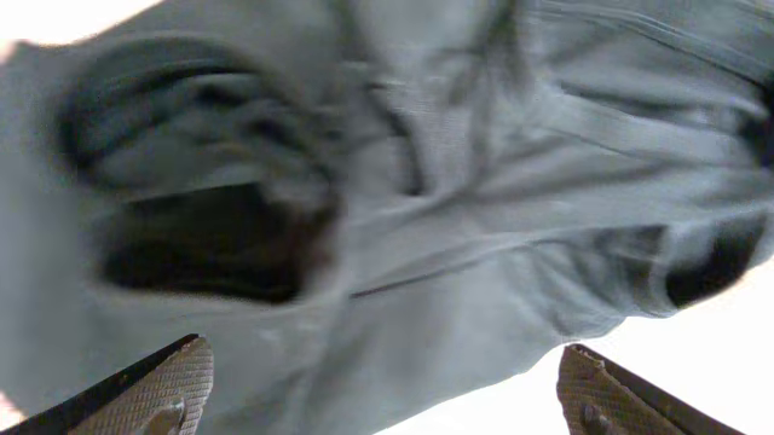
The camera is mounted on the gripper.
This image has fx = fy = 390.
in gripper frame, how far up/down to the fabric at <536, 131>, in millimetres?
up: 34 millimetres

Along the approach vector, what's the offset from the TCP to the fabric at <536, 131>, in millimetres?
about 89 millimetres

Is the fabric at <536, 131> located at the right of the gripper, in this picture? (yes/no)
yes

